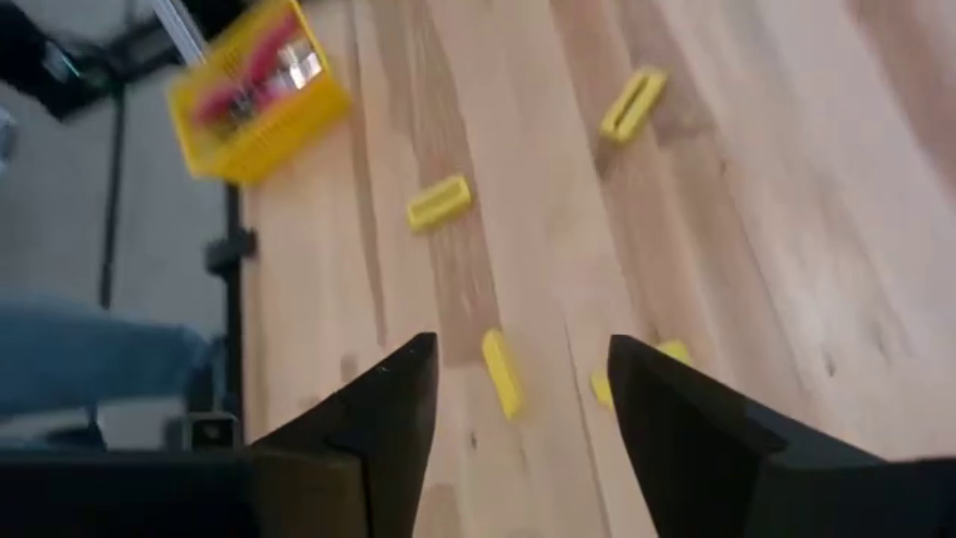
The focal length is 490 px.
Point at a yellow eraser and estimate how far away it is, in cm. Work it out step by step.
Location: (442, 201)
Endpoints: (408, 218), (468, 188)
Apparent span = sqrt((468 - 408)^2 + (218 - 188)^2) = 67 px
True span: about 5.2 cm
Distance from the camera = focal length * true span / apparent span = 490 * 5.2 / 67 = 38.0 cm
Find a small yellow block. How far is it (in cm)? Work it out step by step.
Location: (629, 111)
Endpoints: (610, 138), (657, 69)
Apparent span = sqrt((657 - 610)^2 + (138 - 69)^2) = 83 px
True span: about 5.9 cm
Distance from the camera = focal length * true span / apparent span = 490 * 5.9 / 83 = 34.8 cm
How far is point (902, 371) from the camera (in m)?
0.253
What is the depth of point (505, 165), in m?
0.369
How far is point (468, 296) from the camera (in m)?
0.353
